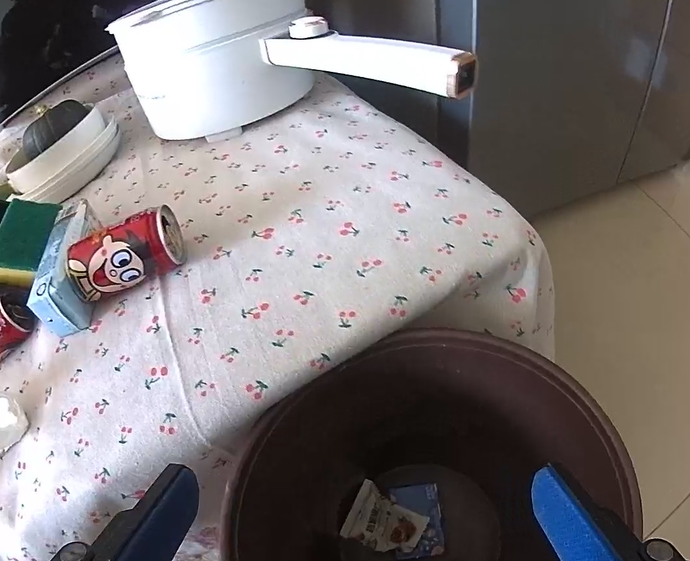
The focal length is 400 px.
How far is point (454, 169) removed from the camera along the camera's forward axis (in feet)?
1.075

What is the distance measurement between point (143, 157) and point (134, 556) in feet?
1.562

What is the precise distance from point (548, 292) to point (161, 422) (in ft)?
1.038

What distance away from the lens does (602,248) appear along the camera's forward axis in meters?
0.628

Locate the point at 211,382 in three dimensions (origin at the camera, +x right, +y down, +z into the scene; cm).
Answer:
(-7.9, 5.7, 22.1)

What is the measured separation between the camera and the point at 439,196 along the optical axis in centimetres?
30.2

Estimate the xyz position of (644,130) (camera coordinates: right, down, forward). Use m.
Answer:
(0.562, -0.323, 0.582)

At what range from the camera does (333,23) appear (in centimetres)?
63.7

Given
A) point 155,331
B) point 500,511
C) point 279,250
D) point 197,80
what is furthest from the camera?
point 500,511

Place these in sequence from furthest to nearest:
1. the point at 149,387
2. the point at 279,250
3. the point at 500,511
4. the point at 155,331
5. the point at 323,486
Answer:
1. the point at 500,511
2. the point at 323,486
3. the point at 279,250
4. the point at 155,331
5. the point at 149,387

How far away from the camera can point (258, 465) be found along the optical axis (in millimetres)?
224

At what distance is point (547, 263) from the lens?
298 mm

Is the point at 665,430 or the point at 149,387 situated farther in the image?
the point at 665,430

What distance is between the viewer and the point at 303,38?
0.329m

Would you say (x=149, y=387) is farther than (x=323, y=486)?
No

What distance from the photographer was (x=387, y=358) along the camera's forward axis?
25.8 centimetres

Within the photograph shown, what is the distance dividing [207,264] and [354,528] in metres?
0.336

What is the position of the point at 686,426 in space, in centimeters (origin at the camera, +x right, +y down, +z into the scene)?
(51.7, 19.4, 41.4)

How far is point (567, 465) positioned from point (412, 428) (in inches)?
6.20

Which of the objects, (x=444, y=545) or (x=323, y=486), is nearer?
(x=323, y=486)

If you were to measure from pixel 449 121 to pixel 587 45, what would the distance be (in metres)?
0.233

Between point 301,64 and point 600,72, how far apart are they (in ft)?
1.400

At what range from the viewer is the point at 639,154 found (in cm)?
63.3
